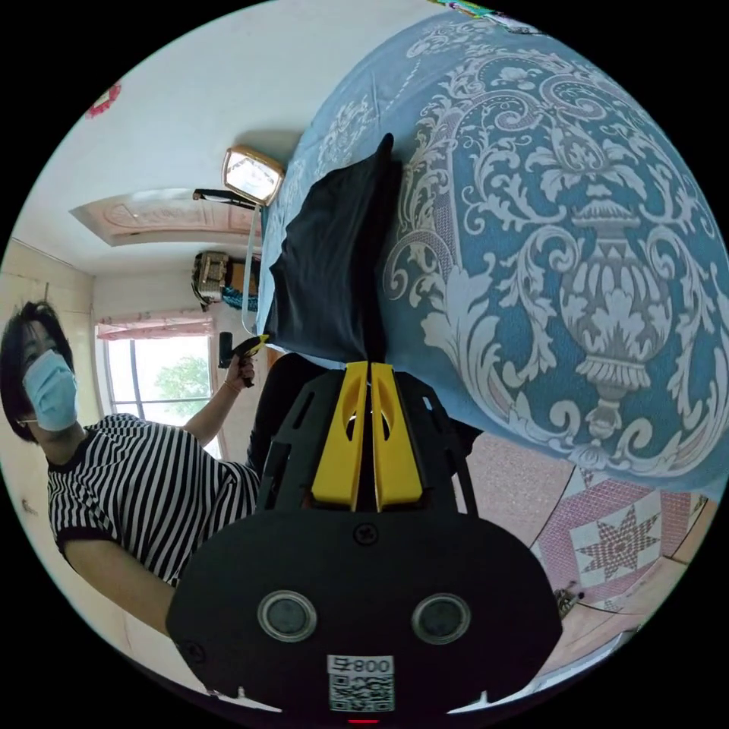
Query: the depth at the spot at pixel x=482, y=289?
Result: Around 14.9 centimetres.
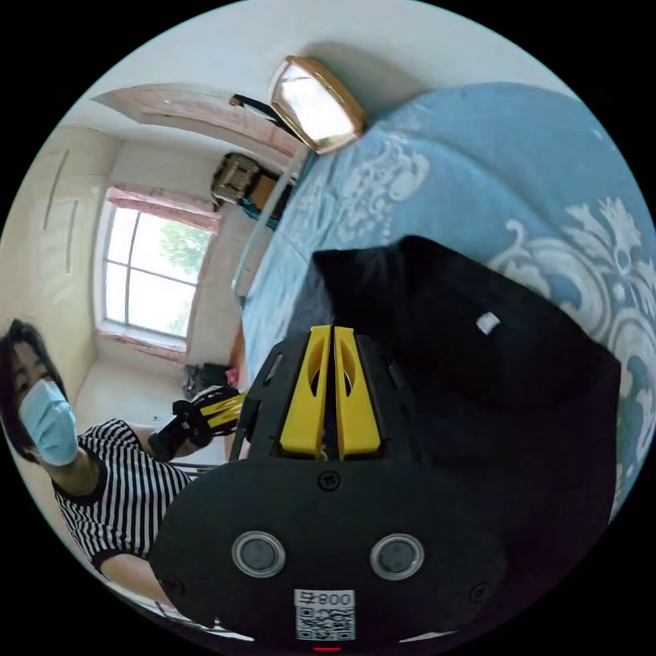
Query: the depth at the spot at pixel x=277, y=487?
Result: Around 4.2 centimetres.
